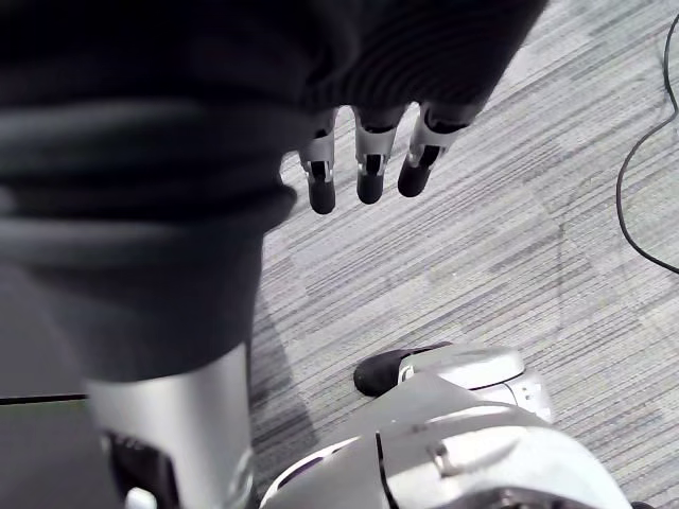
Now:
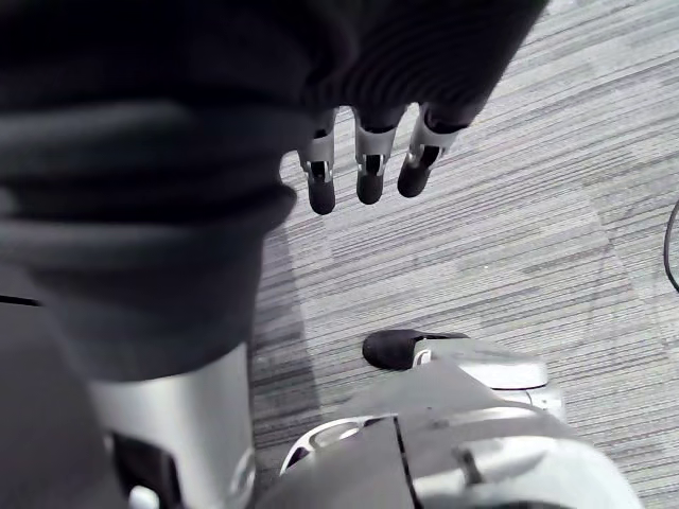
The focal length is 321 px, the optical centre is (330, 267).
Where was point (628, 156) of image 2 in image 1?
[557, 148]
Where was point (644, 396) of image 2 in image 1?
[630, 366]
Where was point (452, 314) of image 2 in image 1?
[433, 326]
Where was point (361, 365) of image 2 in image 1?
[356, 398]
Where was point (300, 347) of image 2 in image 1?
[292, 393]
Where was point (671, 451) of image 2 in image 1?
[670, 414]
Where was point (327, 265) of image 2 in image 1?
[304, 303]
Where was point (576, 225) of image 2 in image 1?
[526, 219]
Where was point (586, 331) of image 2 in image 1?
[560, 315]
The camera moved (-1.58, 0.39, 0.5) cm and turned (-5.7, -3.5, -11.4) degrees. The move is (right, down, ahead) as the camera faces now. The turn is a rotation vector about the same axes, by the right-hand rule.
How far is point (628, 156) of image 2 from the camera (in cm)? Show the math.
In image 1: (557, 148)
Lens distortion: small
Corrected for the turn = (557, 148) rotated by (5.7, 3.5, 11.4) degrees = (622, 158)
Shift in x = 622 − 628 = -6 px, too small to triangulate
Depth ≈ 61.2 cm
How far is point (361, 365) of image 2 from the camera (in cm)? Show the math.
In image 1: (356, 398)
Lens distortion: small
Corrected for the turn = (356, 398) rotated by (5.7, 3.5, 11.4) degrees = (352, 367)
Shift in x = 352 − 361 = -9 px, too small to triangulate
Depth ≈ 64.9 cm
